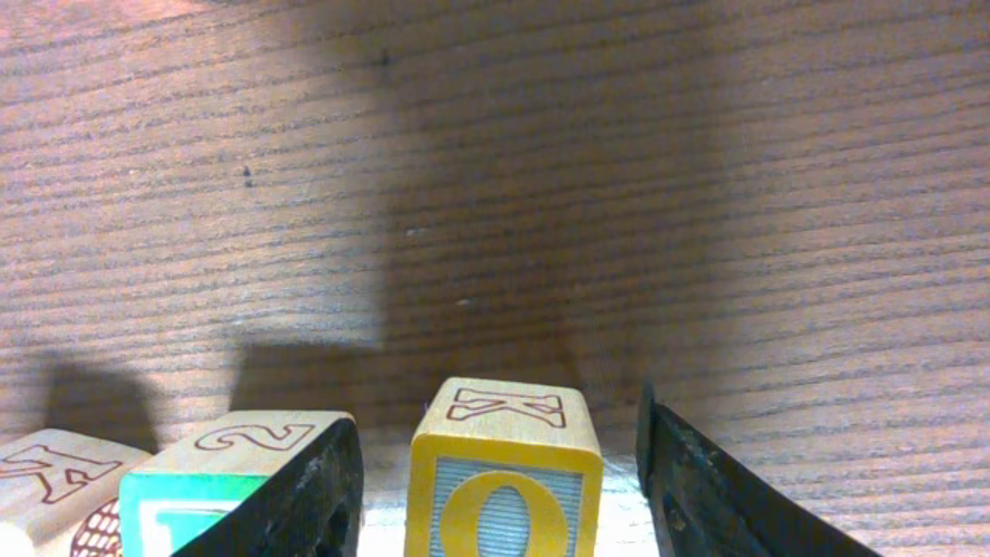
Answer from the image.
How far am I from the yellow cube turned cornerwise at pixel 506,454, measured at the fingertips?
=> 20mm.
